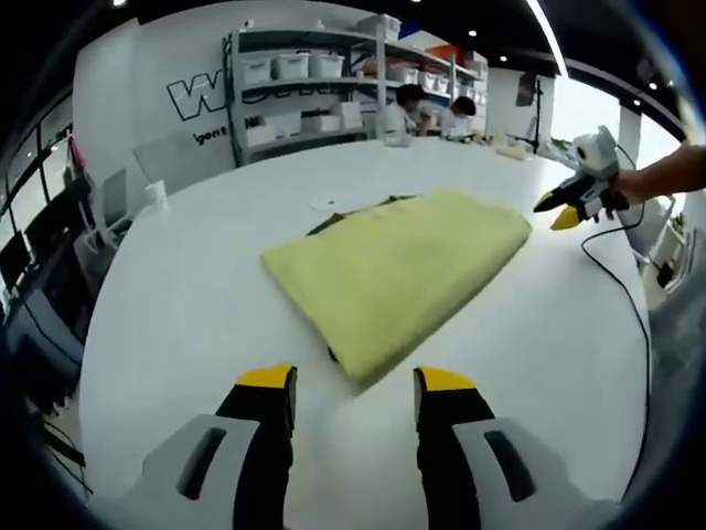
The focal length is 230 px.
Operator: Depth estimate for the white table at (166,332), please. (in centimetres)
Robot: About 18.2 centimetres.
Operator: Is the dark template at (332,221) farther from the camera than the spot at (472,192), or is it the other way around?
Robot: The spot at (472,192).
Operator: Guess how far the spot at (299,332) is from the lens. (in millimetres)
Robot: About 193 millimetres.
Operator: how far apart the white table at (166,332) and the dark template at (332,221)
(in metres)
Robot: About 0.269 metres.
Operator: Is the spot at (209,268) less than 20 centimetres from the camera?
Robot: No.
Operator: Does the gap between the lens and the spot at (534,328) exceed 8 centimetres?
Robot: Yes.
